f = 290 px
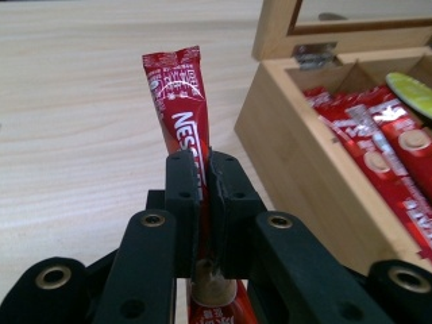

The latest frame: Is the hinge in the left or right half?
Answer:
Right.
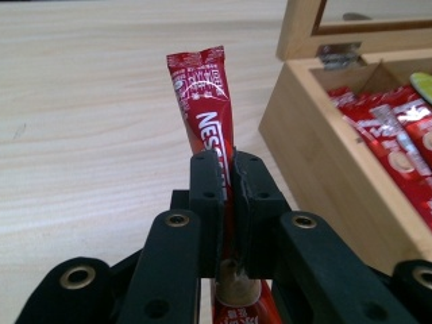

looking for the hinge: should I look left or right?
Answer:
Right.
